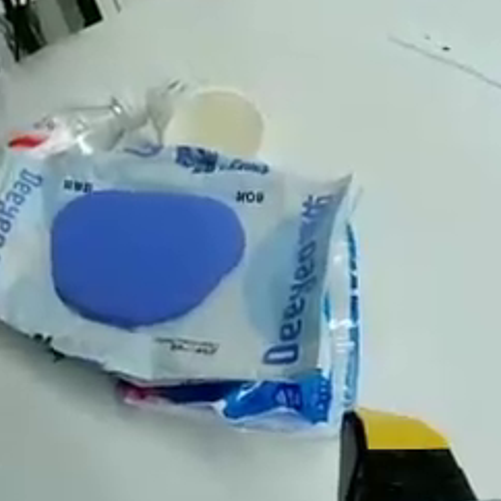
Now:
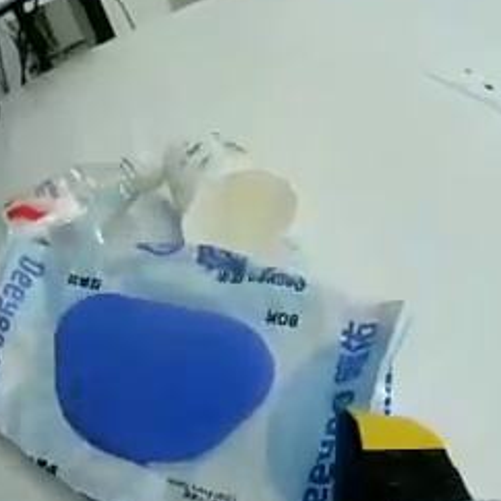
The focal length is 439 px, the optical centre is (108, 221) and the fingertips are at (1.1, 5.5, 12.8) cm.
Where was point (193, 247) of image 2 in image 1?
[172, 148]
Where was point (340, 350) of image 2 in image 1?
[302, 219]
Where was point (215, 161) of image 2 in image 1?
[191, 87]
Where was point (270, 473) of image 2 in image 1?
[248, 319]
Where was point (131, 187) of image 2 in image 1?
[118, 124]
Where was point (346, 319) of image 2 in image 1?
[306, 194]
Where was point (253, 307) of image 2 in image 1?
[224, 190]
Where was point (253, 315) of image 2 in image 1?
[225, 195]
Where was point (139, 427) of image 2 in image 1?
[127, 295]
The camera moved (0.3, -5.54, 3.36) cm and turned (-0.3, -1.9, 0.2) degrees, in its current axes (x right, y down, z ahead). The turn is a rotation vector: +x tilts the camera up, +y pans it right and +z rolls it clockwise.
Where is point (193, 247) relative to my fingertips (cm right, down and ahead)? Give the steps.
Same point in image 1: (172, 148)
Lens distortion: small
Without the rotation = (172, 148) rotated by (0.3, 1.9, -0.2) degrees = (187, 145)
Parallax in y = 145 − 247 = -102 px
Pixels from centre = 145 − 221 = -76 px
Depth = (focal length × move down − pixels from centre × move ahead) ÷ parallax = (439 × (-5.54) − (-76) × 3.36) ÷ (-102) = (-2432.06 − (-255.36)) ÷ (-102) = -2176.7 ÷ (-102) = 21.3 cm
Right of the camera = (x − centre x) × depth ÷ focal length = (193 − 108) × 21.3 ÷ 439 = 4.1 cm
Down from the camera = (y − centre y) × depth ÷ focal length = (247 − 221) × 21.3 ÷ 439 = 1.3 cm
From the fingertips = (right, down, depth) − fingertips = (4.1, 1.3, 21.3) − (1.1, 5.5, 12.8) = (3.0, -4.2, 8.5) cm
Between the fingers? no
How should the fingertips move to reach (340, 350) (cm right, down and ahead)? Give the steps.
Same point in image 1: (302, 219)
Lens distortion: too large to triangulate
Estimated depth ≈ 15.4 cm
Right of the camera ≈ 9.4 cm
Down from the camera ≈ 5.2 cm
From the fingertips = (right, down, depth) − fingertips = (9.4, 5.2, 15.4) − (1.1, 5.5, 12.8) = (8.3, -0.3, 2.6) cm
Between the fingers? no
